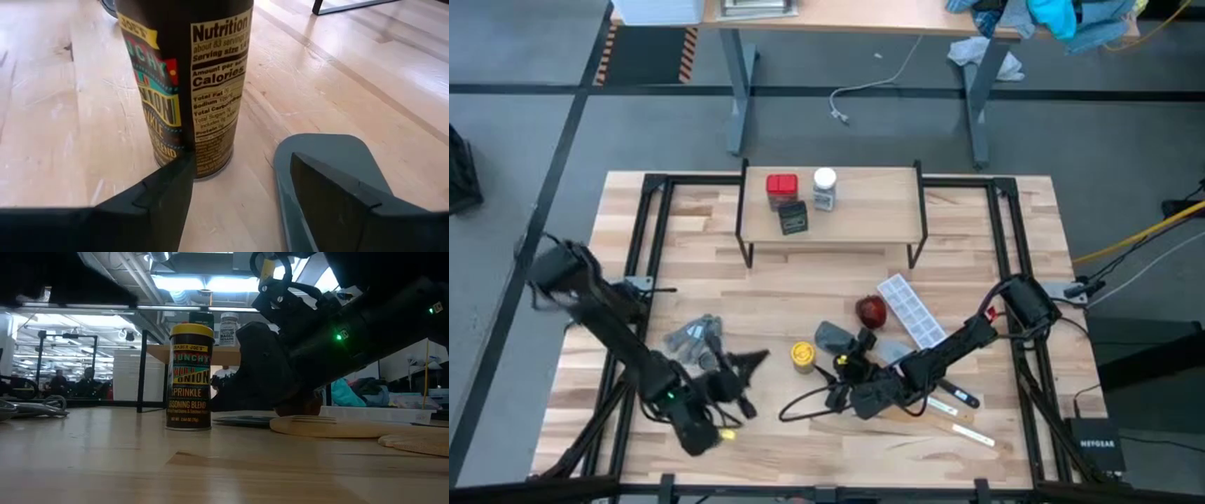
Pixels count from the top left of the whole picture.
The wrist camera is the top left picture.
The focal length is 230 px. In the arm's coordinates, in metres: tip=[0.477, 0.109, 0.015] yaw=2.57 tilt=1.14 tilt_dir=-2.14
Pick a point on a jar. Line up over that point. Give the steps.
Jar: pixel (186, 85)
Going straight down, the gripper lands at: (243, 189)
Gap right in the image ≈ -0.024 m
Gap up in the image ≈ 0.004 m
Image right, in the arm's axes = (cos(yaw), sin(yaw)) = (cos(2.57), sin(2.57)) = (-0.841, 0.541)
Image up, in the arm's axes = (-sin(yaw), cos(yaw)) = (-0.541, -0.841)
Move = gap right * image right + gap up * image up = -0.024 * (-0.841, 0.541) + 0.004 * (-0.541, -0.841) = (0.018, -0.016) m
New position = tip + move = (0.477, 0.109) + (0.018, -0.016) = (0.495, 0.093) m
Length of the move = sqrt(0.018^2 + (-0.016)^2) = 0.024 m
Lined up already (within 0.02 m)? 0.024 >= 0.02, so no
